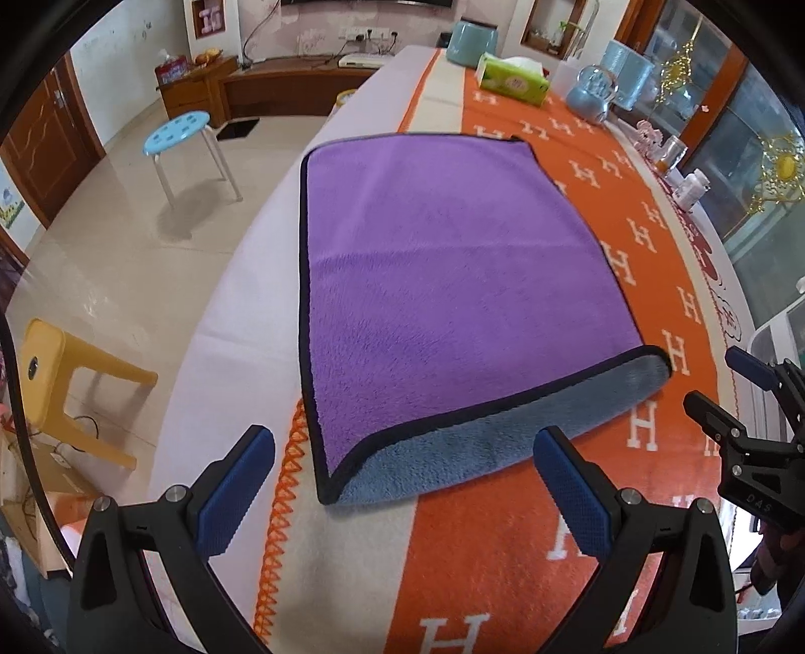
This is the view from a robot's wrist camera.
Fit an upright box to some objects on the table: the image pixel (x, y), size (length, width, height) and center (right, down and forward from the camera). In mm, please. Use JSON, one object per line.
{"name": "purple towel", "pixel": [448, 281], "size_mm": [332, 284, 23], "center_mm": [62, -72, 235]}

